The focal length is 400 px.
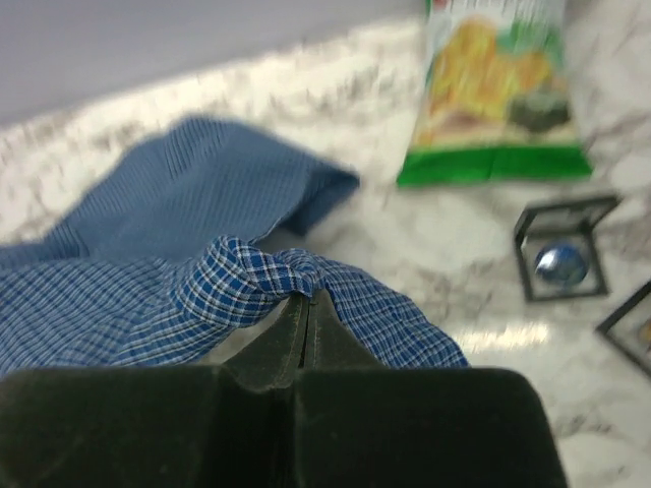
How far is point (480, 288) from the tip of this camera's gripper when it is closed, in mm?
292

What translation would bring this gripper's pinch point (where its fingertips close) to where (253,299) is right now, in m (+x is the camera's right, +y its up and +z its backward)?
(-0.023, -0.001, -0.005)

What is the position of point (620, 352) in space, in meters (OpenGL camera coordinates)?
(0.253, -0.092, -0.341)

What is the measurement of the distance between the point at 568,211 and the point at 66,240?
580 mm

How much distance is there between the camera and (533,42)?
363mm

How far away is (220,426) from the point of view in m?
0.037

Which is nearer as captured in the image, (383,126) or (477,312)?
(477,312)

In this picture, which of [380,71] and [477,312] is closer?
[477,312]

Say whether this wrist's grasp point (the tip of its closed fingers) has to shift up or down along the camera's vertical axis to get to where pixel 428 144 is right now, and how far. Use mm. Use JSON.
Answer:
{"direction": "up", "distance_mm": 121}

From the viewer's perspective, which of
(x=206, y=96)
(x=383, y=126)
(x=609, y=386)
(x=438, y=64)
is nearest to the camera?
(x=609, y=386)

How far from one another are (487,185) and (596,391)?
8.54 inches

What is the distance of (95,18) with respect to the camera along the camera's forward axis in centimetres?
51.4

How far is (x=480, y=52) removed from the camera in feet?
1.240

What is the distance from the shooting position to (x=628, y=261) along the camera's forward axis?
365mm

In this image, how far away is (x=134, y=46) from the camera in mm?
558

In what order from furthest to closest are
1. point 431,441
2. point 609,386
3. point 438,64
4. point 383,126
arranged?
point 383,126, point 438,64, point 609,386, point 431,441

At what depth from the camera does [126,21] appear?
1.709ft

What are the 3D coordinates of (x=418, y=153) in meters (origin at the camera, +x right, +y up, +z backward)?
(0.092, 0.095, -0.407)

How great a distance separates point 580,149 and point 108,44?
60.3cm

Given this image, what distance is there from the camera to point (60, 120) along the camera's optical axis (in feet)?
2.153

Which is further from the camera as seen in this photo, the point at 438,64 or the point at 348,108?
the point at 348,108

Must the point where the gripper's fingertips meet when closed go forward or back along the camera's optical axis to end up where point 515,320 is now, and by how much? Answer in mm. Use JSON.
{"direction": "forward", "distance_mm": 227}

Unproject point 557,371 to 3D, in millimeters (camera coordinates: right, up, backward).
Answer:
(206, -112, -354)

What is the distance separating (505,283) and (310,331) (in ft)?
1.112

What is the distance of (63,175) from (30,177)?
2.78 inches

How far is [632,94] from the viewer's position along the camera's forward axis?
410 mm

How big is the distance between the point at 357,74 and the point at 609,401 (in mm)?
447
